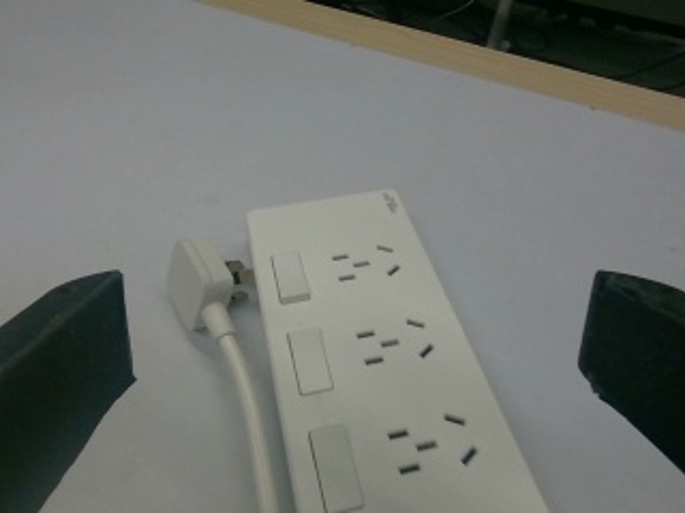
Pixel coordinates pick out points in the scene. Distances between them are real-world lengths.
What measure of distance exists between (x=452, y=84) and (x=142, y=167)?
24.8cm

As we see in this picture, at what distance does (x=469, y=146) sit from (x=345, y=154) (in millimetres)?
88

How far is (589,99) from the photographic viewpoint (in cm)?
38.1

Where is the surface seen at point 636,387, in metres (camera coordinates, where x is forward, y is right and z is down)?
(0.081, 0.049, 0.022)

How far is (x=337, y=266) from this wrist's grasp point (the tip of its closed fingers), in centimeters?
11.3

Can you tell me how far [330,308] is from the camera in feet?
0.69

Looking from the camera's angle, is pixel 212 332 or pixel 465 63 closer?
pixel 212 332

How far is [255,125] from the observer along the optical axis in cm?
33.4

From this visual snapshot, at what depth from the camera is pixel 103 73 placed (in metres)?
0.37

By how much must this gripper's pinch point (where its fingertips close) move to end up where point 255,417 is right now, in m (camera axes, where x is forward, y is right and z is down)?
(0.069, -0.035, 0.057)

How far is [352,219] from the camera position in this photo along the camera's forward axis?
24.5 cm

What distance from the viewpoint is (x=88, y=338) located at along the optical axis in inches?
2.90

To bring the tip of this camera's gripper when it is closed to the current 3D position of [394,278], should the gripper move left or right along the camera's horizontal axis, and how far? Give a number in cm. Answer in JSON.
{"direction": "right", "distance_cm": 2.4}

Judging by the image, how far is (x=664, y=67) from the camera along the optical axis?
1614 millimetres

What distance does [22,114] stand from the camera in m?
0.33

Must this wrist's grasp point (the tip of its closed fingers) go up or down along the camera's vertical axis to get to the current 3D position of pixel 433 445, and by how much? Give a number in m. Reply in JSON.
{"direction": "down", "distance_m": 0.064}

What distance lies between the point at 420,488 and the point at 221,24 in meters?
0.43

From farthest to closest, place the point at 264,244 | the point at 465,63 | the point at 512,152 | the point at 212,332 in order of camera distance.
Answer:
the point at 465,63, the point at 512,152, the point at 264,244, the point at 212,332

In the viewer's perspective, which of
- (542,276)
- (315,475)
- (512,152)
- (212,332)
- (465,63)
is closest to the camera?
(315,475)

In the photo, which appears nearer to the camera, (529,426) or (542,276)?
(529,426)

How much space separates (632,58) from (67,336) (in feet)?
6.52

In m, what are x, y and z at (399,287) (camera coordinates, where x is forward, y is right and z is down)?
(0.220, 0.026, 0.014)

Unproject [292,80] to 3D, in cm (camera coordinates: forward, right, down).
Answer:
(37.5, -4.1, -14.4)

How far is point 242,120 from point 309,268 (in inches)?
6.51

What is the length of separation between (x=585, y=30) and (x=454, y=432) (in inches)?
77.97

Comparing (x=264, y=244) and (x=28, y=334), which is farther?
(x=264, y=244)

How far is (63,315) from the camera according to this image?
0.226 feet
